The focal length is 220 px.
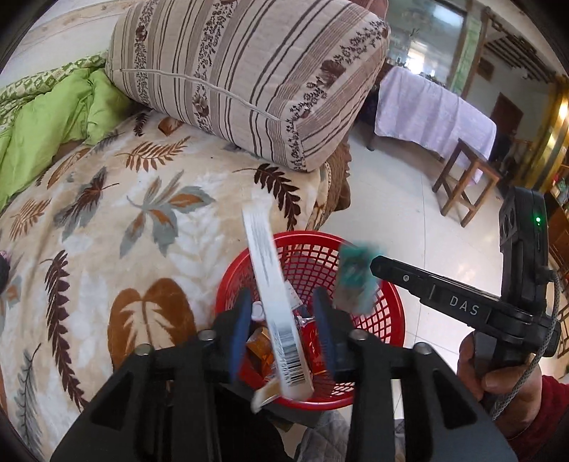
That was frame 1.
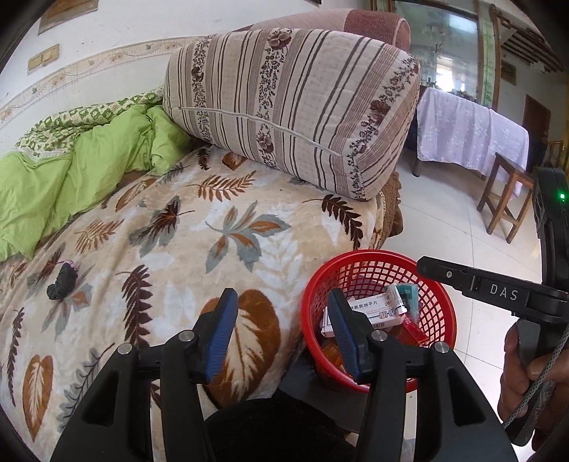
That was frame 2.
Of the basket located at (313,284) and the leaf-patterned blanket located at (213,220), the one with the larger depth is the leaf-patterned blanket.
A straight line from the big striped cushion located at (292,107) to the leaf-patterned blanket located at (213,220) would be 27 centimetres long.
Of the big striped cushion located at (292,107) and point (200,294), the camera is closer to point (200,294).
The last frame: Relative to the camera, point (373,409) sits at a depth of 4 centimetres.
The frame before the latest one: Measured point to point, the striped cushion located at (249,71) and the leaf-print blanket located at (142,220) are 28 centimetres apart.
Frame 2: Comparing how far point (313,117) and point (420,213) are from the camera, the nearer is point (313,117).
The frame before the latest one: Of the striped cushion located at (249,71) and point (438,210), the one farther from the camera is point (438,210).
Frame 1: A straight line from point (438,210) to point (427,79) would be 98 centimetres long.
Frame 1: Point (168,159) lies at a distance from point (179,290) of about 29 centimetres.
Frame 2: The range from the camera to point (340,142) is 34 centimetres.
